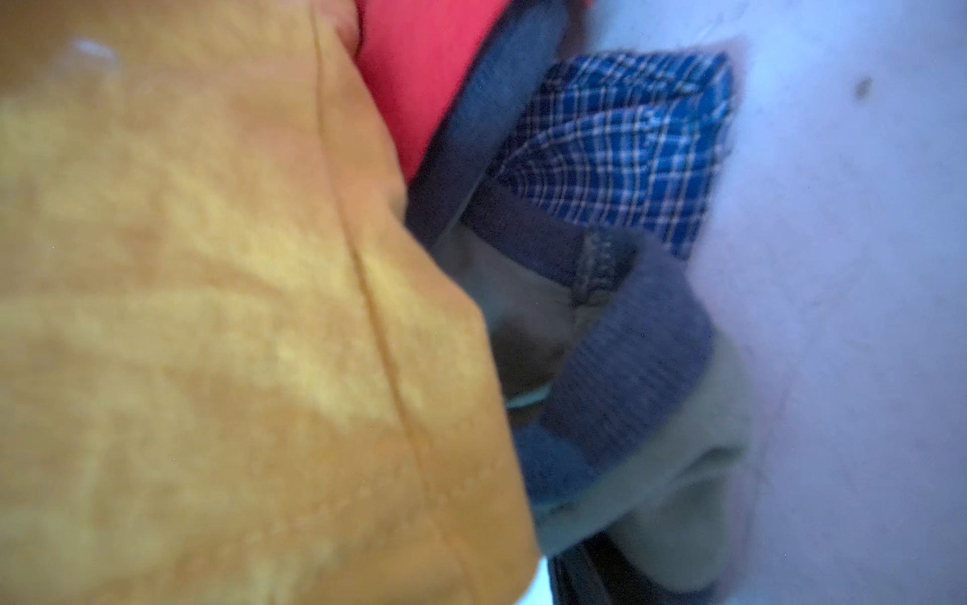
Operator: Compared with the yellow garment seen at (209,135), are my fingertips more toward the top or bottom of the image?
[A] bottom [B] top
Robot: A
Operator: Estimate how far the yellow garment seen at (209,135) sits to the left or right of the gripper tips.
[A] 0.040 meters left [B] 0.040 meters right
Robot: A
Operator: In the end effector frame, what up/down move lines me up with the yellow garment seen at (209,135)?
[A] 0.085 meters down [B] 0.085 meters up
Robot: B
